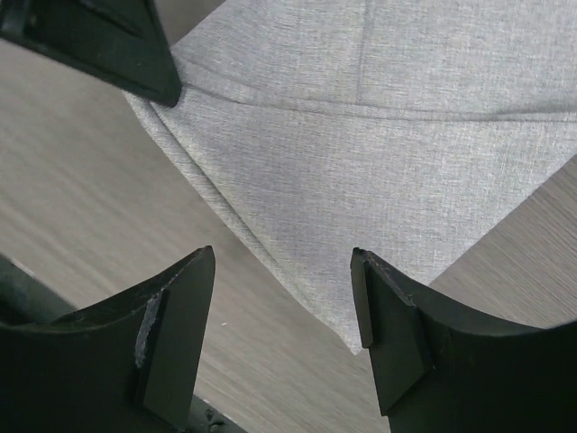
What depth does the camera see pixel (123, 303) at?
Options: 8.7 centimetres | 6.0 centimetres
8.7 centimetres
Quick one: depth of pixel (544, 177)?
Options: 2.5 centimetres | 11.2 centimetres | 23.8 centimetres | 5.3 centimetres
23.8 centimetres
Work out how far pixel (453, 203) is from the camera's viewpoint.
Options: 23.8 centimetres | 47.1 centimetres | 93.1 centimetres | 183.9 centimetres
23.8 centimetres
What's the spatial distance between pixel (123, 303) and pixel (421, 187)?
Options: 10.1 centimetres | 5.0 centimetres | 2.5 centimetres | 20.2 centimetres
20.2 centimetres
